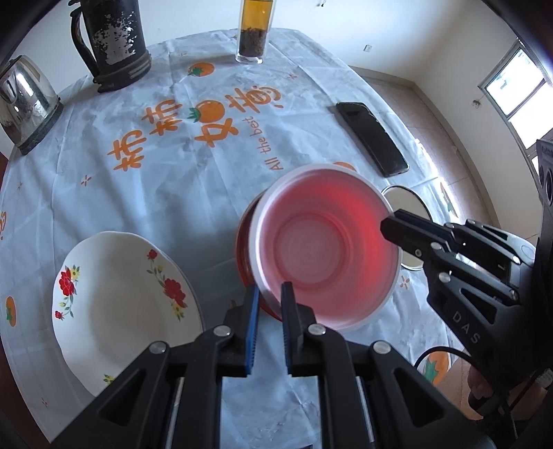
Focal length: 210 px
Find how much deeper the spot at (360, 112) is than the spot at (386, 235) in this image. Measure in cm. Leave out the unit.
Answer:
17.3
Distance of the spot at (297, 208) from the lens in cm? Leave out the unit.
Answer:
16.9
How far back from the lens is the spot at (134, 115) in cm? Leave out the unit.
Answer:
24.6
